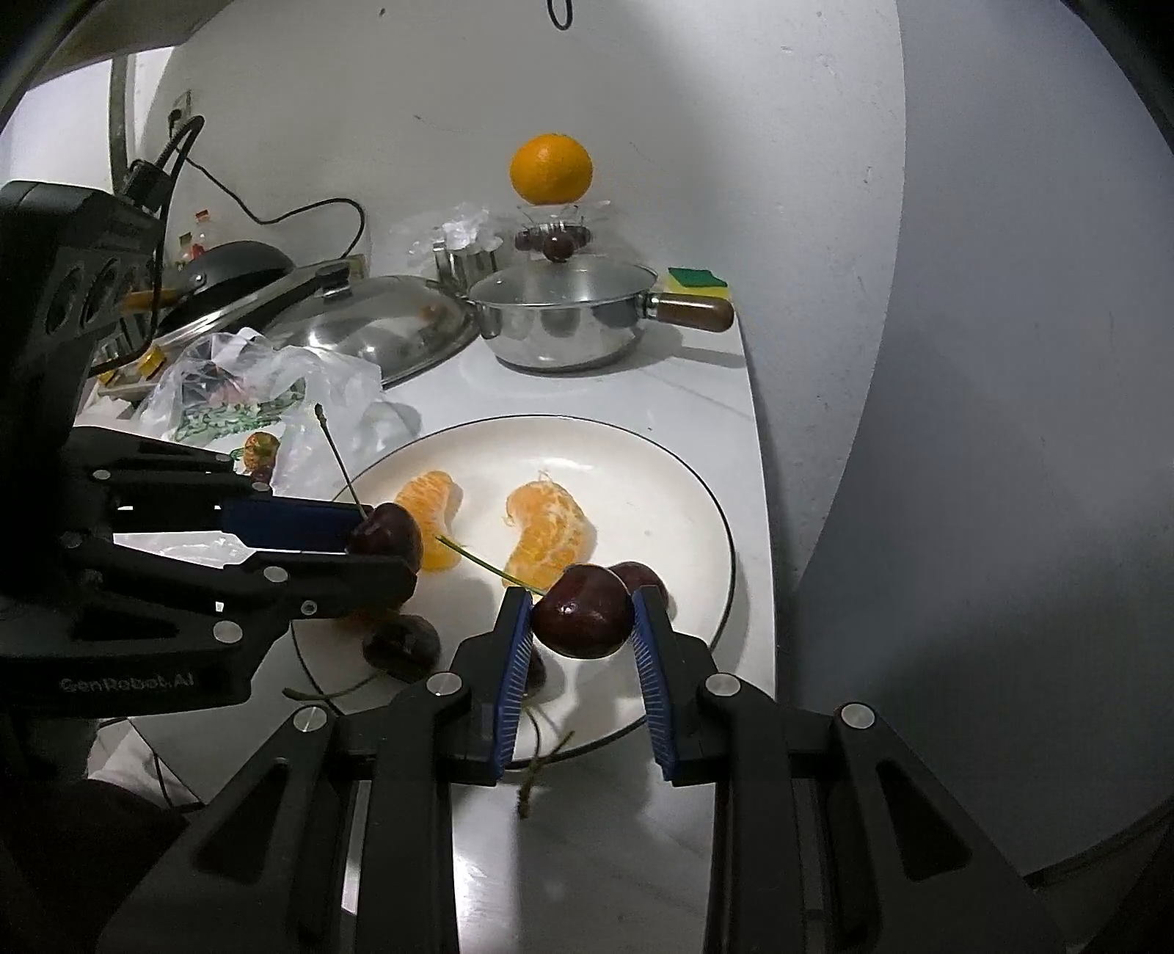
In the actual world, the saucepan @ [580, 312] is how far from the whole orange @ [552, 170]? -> 224 mm
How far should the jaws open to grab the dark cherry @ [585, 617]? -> 24 mm
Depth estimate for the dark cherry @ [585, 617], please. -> 110 mm
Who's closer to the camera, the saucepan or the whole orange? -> the saucepan
